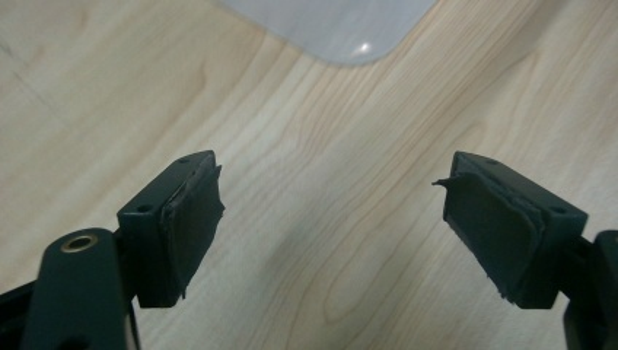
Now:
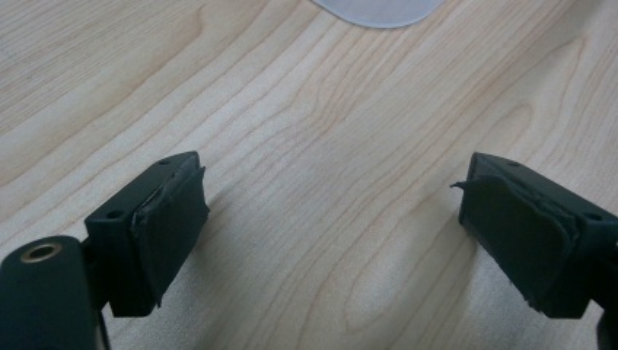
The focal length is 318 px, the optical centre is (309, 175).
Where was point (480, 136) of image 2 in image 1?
[437, 155]
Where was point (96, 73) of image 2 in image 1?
[128, 130]
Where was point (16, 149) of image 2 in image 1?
[79, 197]
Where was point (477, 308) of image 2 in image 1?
[429, 301]
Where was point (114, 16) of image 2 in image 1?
[137, 79]
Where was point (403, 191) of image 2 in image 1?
[370, 209]
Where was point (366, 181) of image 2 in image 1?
[341, 203]
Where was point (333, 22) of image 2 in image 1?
[311, 64]
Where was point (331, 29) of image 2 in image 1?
[310, 71]
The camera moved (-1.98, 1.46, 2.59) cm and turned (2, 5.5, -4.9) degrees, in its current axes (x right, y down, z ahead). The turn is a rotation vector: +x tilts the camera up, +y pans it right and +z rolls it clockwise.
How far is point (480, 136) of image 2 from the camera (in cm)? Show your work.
In image 1: (437, 155)
Lens distortion: small
Corrected for the turn = (437, 155) rotated by (-2, -5.5, 4.9) degrees = (403, 176)
Parallax in x = 403 − 480 = -77 px
Pixels from centre = 403 − 309 = 94 px
Depth = (focal length × move right − pixels from centre × move ahead) ÷ parallax = (318 × (-1.98) − 94 × 2.59) ÷ (-77) = (-629.64 − 243.46) ÷ (-77) = -873.1 ÷ (-77) = 11.3 cm
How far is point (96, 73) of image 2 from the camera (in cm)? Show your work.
In image 1: (128, 130)
Lens distortion: small
Corrected for the turn = (128, 130) rotated by (-2, -5.5, 4.9) degrees = (91, 121)
Parallax in y = 121 − 73 = 48 px
Pixels from centre = 121 − 175 = -54 px
Depth = (focal length × move down − pixels from centre × move ahead) ÷ parallax = (318 × 1.46 − (-54) × 2.59) ÷ 48 = (464.28 − (-139.86)) ÷ 48 = 604.14 ÷ 48 = 12.6 cm
